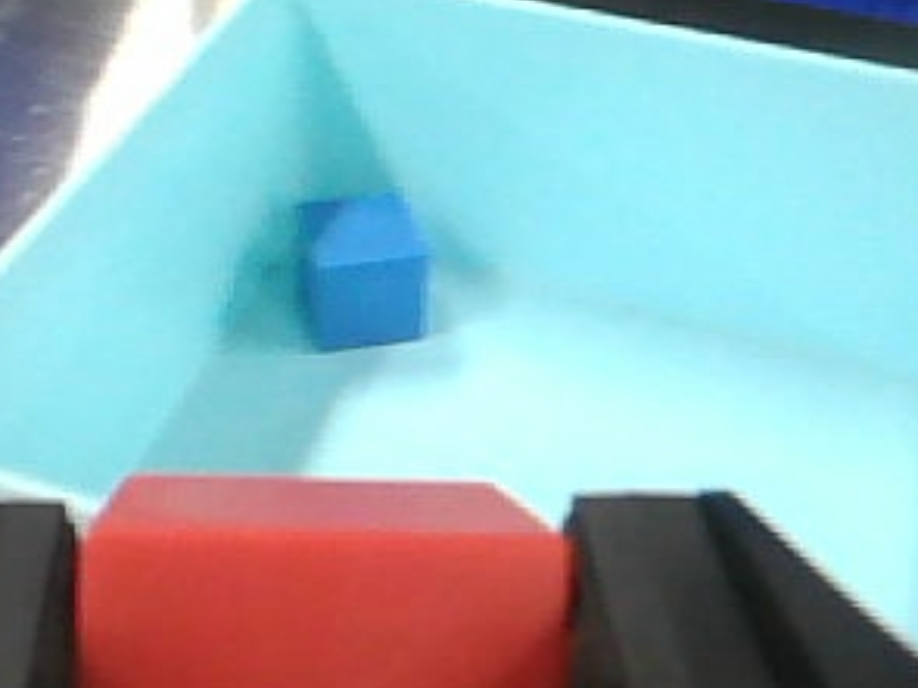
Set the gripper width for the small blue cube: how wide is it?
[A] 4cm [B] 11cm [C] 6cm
A
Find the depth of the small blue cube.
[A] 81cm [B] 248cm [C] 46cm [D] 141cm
C
